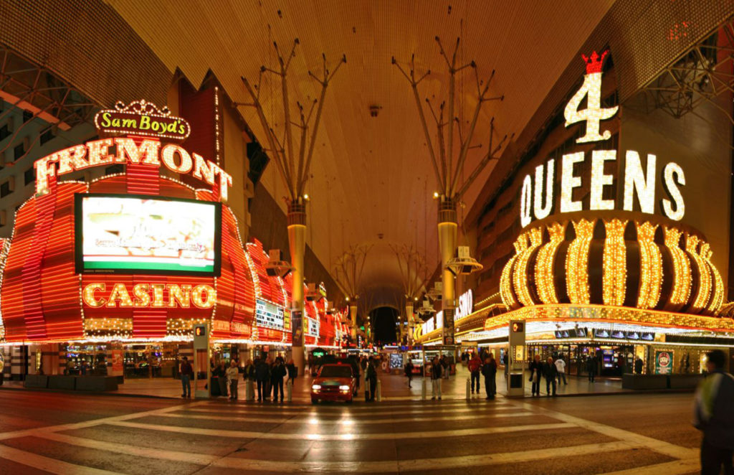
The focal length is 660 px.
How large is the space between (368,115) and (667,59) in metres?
32.7

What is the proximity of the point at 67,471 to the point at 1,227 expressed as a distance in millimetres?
44403

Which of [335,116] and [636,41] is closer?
[636,41]

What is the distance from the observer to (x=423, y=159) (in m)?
66.1

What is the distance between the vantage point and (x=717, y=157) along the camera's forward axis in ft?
122

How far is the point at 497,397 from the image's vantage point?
82.4 ft

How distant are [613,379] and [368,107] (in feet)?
101

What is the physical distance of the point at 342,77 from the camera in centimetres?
5075

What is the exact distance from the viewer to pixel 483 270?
7769cm

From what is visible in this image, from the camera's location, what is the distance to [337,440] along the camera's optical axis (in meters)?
14.0

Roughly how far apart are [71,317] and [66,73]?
12.5 m

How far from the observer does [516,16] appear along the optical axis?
3644 cm

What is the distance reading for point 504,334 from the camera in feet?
161

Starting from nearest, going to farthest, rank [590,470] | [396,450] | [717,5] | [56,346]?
[590,470], [396,450], [717,5], [56,346]

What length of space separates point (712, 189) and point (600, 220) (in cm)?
831

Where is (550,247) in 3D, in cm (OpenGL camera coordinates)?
(964, -54, -3459)

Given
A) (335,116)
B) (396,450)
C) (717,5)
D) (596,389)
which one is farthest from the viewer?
(335,116)

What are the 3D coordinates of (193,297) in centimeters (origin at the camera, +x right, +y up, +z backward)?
(-982, -338, -3728)

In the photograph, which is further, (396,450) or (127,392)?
(127,392)

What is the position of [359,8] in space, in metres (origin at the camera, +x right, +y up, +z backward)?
(-0.48, 14.62, -42.28)

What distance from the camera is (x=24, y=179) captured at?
47312 millimetres

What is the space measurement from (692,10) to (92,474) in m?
25.4

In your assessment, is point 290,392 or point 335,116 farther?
point 335,116
